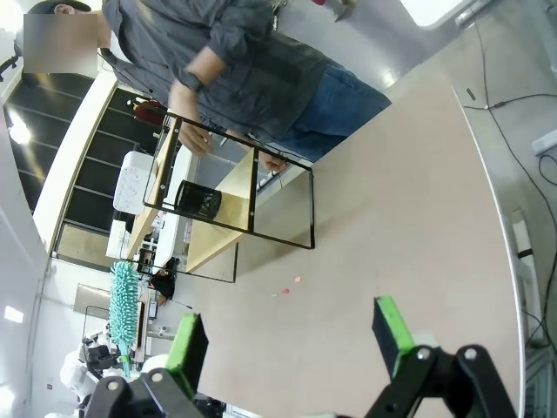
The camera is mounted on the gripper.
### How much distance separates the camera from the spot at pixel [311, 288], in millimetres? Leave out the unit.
639

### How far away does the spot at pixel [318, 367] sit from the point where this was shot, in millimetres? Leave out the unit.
552

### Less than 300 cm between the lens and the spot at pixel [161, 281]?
No.

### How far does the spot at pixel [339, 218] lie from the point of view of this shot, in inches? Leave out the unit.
24.3

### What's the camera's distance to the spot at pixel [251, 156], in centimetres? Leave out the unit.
66.7

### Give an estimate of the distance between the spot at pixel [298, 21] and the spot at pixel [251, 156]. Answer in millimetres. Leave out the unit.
3588

